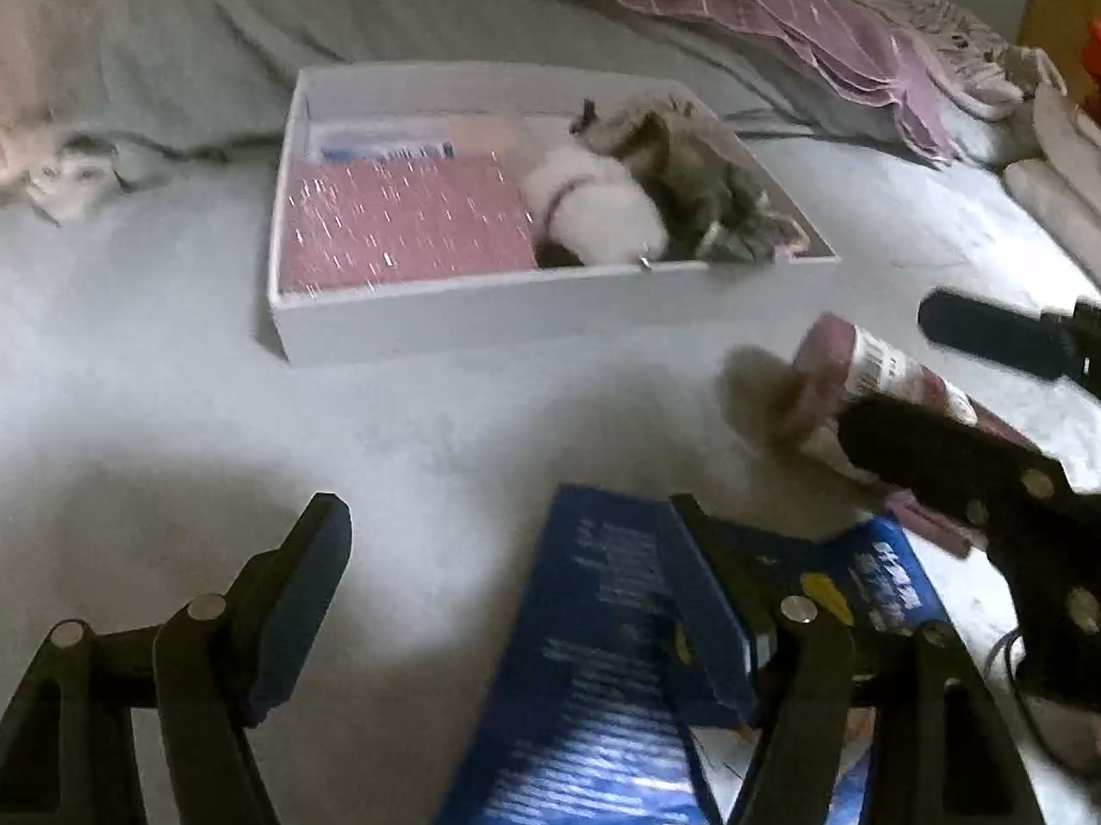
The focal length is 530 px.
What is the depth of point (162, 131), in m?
0.28
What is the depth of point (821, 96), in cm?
39.1
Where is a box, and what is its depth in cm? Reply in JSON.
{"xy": [376, 323], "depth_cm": 18.8}
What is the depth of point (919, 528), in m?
0.16
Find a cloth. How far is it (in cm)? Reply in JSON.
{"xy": [678, 151], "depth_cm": 21.9}
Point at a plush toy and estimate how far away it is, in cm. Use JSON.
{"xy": [587, 206], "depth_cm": 20.1}
